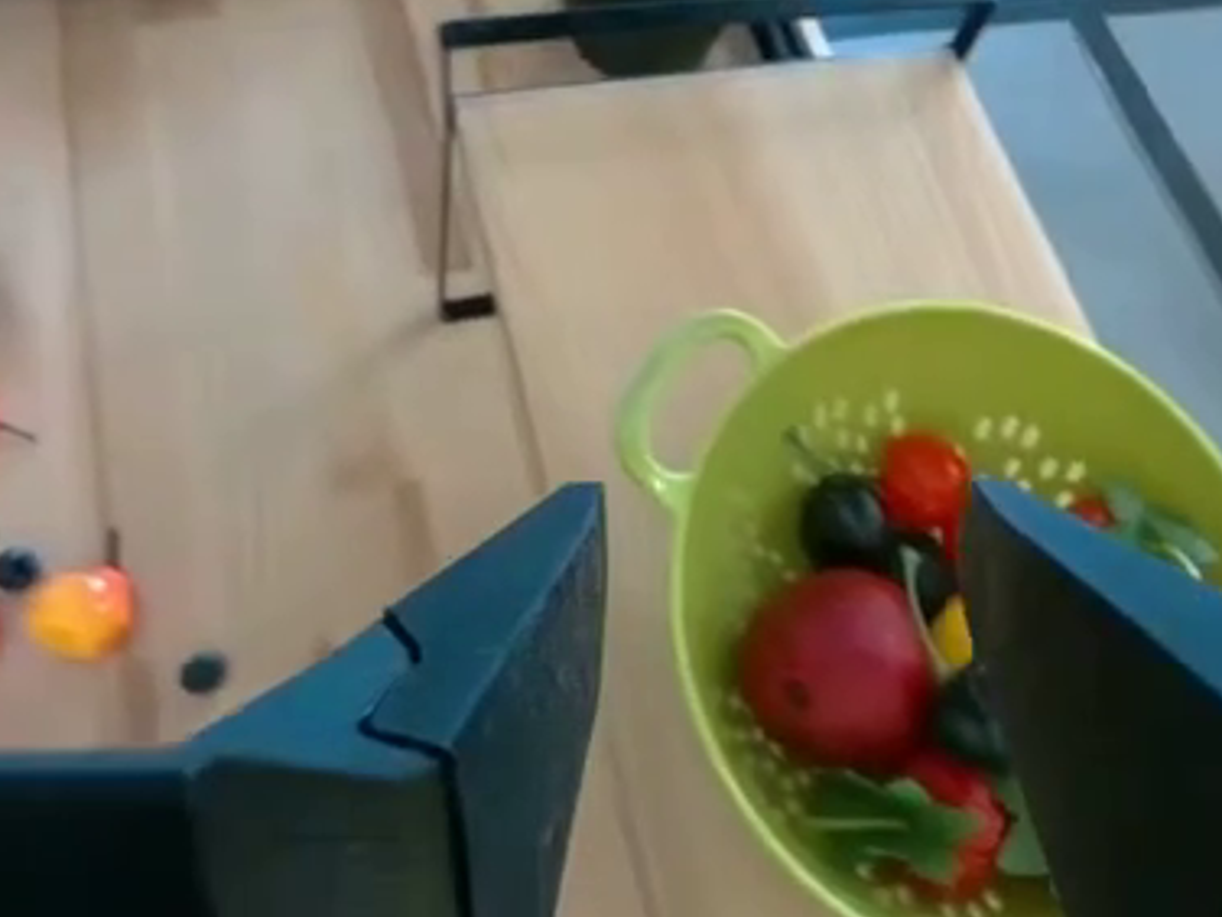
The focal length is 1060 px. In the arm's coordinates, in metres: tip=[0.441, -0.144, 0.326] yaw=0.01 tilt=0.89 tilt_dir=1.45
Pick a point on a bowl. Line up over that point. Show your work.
Bowl: at (745, 521)
Going straight down, the gripper lands at: (594, 855)
Error right in the picture ≈ 0.025 m
Error up in the picture ≈ 0.067 m
Picture right, in the arm's axes = (cos(yaw), sin(yaw)) = (cos(0.01), sin(0.01)) = (1.000, 0.010)
Picture up, in the arm's axes = (-sin(yaw), cos(yaw)) = (-0.010, 1.000)
Move = error right * picture right + error up * picture up = 0.025 * (1.000, 0.010) + 0.067 * (-0.010, 1.000) = (0.024, 0.067) m
Goal = tip + move = (0.441, -0.144) + (0.024, 0.067) = (0.465, -0.077) m
Length of the move = sqrt(0.024^2 + 0.067^2) = 0.071 m
Lined up before moving (within 0.02 m)? 0.071 >= 0.02, so no
